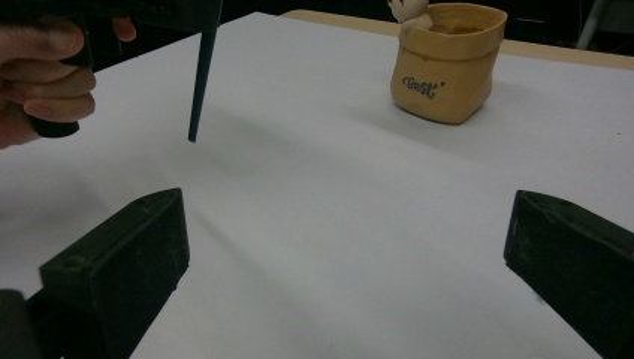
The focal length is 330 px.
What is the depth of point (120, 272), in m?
0.061
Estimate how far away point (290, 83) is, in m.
0.379
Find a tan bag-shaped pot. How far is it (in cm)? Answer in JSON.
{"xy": [447, 54], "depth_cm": 23.8}
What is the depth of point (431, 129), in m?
0.276
